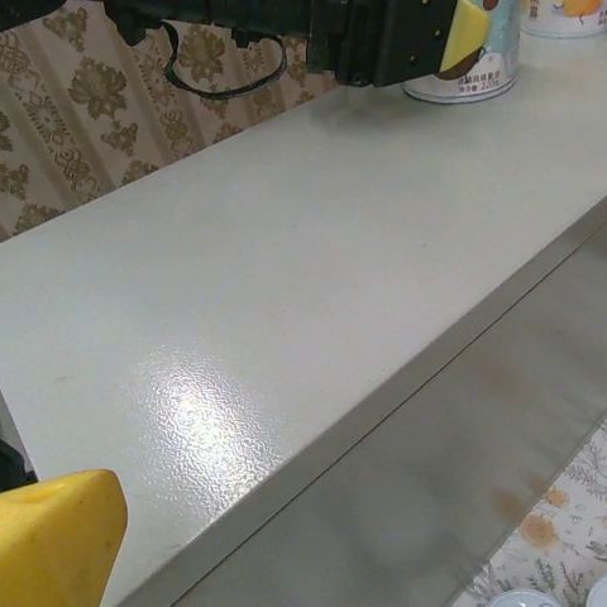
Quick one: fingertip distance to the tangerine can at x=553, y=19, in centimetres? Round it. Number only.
39
